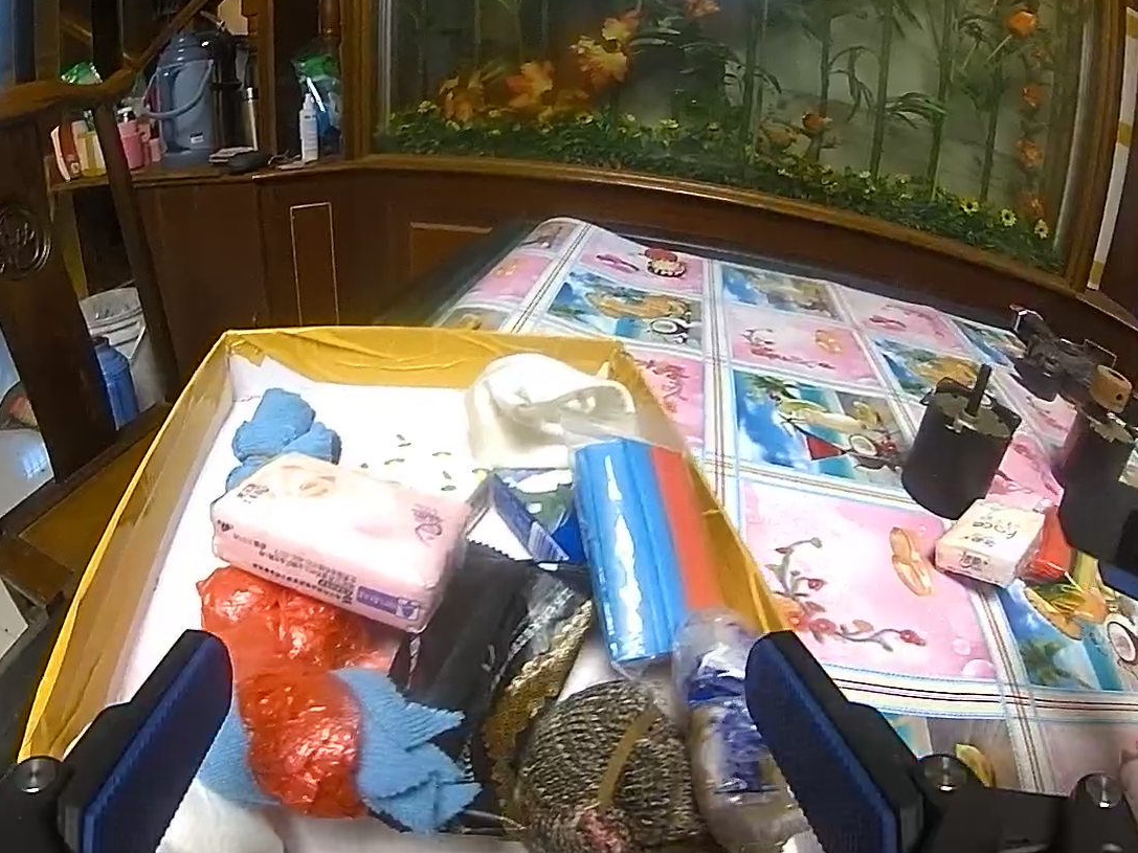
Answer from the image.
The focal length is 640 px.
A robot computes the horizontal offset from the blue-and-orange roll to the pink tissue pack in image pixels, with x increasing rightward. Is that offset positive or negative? Negative.
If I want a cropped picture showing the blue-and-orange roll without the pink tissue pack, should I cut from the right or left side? Left.
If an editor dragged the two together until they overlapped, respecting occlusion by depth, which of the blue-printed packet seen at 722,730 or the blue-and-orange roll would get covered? The blue-and-orange roll.
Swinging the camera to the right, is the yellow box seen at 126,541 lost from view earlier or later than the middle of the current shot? Earlier.
